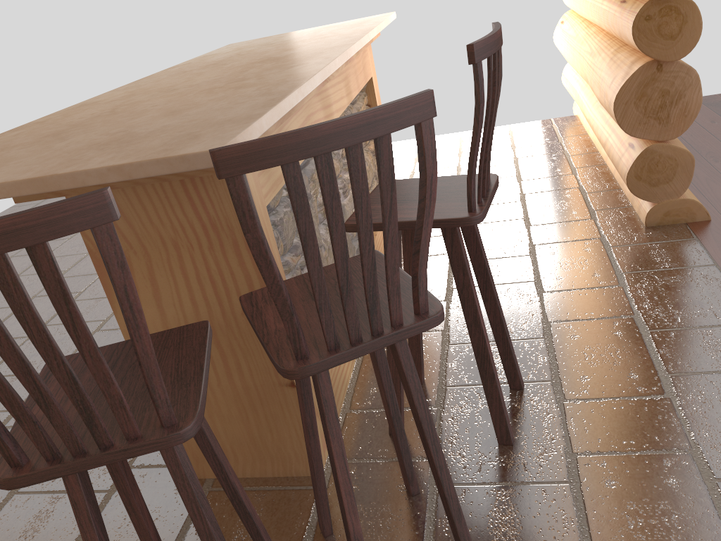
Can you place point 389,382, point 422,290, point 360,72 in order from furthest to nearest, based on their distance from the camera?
point 360,72 → point 389,382 → point 422,290

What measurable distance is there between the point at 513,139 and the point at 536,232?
200 centimetres

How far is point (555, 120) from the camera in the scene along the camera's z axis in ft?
18.6

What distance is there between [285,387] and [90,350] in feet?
3.47

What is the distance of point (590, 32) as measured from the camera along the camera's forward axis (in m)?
4.32

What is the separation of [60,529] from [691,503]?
2.05m

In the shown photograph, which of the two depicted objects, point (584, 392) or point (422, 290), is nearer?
point (422, 290)

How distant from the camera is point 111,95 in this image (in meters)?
2.75

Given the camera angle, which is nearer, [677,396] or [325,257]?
[677,396]

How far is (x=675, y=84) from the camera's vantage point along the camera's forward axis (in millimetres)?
3062

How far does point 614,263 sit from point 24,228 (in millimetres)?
2840

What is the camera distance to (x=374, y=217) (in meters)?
1.91

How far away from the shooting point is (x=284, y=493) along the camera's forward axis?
2.13 m

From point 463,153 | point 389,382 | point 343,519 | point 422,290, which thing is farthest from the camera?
point 463,153

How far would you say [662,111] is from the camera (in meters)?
3.13

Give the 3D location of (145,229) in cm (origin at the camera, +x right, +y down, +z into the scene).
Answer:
(-63, -12, 184)

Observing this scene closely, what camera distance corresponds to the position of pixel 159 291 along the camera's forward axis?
6.33ft

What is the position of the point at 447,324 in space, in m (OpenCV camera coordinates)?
(0.40, 0.25, 2.91)

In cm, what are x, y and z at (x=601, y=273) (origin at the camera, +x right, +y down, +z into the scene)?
(118, 2, 305)

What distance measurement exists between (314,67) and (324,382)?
4.25 ft

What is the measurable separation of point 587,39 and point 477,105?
3142mm

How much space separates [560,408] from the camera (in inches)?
88.4

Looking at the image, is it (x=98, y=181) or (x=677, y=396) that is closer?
(x=98, y=181)
